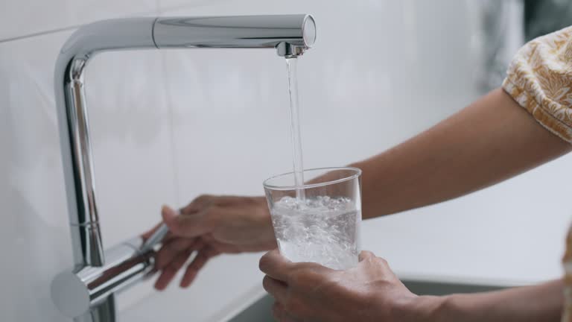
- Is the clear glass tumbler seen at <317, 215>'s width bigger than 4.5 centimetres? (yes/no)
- Yes
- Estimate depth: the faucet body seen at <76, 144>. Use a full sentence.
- From the lens, the faucet body seen at <76, 144> is about 92.2 centimetres away.
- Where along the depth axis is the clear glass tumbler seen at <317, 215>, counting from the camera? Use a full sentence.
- The estimated depth of the clear glass tumbler seen at <317, 215> from the camera is 83.1 centimetres.
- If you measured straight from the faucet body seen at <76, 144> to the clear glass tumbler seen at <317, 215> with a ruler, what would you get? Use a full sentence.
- Measured in 3D, the distance from the faucet body seen at <76, 144> to the clear glass tumbler seen at <317, 215> is 23.3 centimetres.
